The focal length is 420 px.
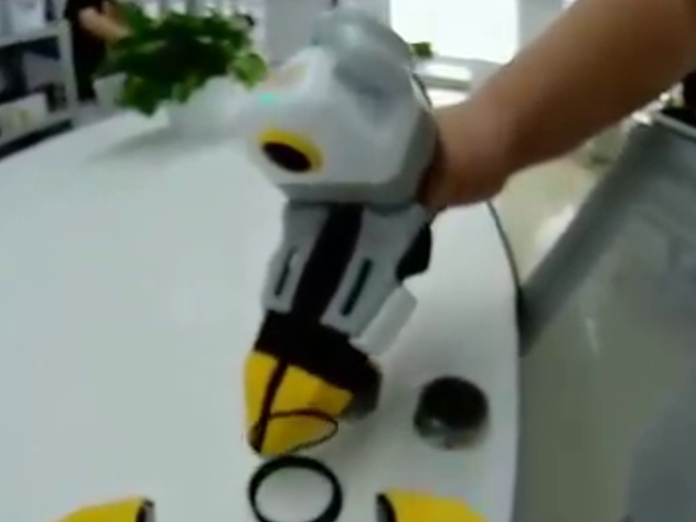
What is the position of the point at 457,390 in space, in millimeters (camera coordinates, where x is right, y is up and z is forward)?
(65, -71, 228)

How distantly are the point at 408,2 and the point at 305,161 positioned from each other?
494.3 centimetres

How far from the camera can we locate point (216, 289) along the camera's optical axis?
33.4 cm

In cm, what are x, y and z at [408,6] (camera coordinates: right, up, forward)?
(81.4, 285.3, 413.6)

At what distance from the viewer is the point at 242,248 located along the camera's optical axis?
396mm

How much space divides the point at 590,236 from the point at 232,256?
319 mm

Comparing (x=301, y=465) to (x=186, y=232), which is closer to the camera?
(x=301, y=465)

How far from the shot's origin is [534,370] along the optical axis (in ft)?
1.064

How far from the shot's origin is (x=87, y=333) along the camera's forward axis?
0.900ft

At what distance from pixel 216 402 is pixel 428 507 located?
17.2 cm

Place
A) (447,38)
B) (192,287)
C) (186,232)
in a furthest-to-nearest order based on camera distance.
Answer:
(447,38) → (186,232) → (192,287)

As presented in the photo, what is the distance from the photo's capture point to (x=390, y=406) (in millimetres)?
240

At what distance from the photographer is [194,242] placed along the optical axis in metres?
0.406

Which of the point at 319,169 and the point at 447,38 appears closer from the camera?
the point at 319,169

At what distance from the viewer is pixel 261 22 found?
384.0cm

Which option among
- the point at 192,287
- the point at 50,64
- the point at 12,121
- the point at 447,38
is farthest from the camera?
the point at 447,38

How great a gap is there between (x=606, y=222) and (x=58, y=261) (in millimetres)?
517

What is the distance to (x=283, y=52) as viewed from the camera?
14.857ft

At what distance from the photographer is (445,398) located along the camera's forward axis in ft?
0.734

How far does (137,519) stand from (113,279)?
0.311 meters

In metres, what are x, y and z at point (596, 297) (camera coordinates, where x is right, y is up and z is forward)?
(0.194, -0.022, 0.286)

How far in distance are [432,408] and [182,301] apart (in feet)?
0.686

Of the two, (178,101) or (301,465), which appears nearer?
(301,465)
